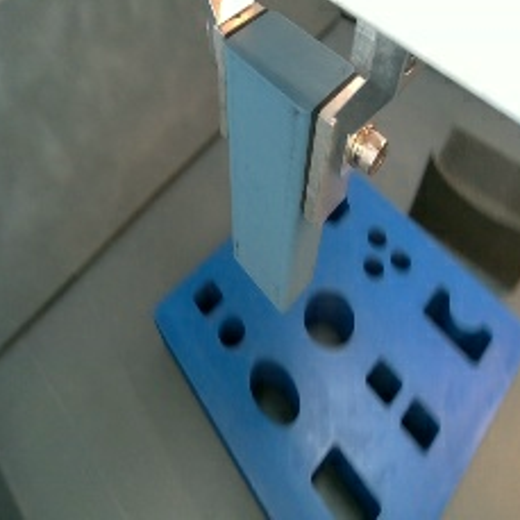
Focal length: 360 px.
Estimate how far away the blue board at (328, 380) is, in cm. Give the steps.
Real size ≈ 22.8 cm
Opposite edges: (240, 469), (451, 259)
Size in pixels = sqrt((451 - 240)^2 + (469 - 259)^2) = 298 px
Depth = focal length * real size / size in pixels = 360 * 22.8 / 298 = 27.5 cm
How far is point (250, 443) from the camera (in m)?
0.255
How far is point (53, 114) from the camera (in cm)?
36.6
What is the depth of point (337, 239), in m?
0.336
